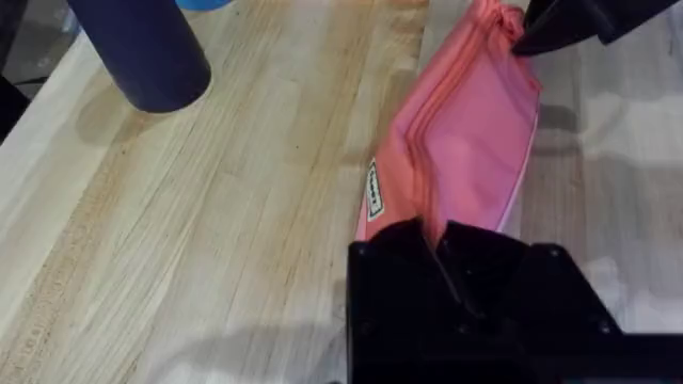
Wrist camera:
The depth of the dark blue cylinder at (144, 48) is 27.7 cm.
The depth of point (666, 310) is 24.9 cm.
The depth of point (187, 271) is 26.5 cm.
The depth of the fabric at (463, 128) is 23.4 cm.
The depth of point (106, 314) is 25.4 cm.
The depth of point (109, 45) is 27.0 cm.
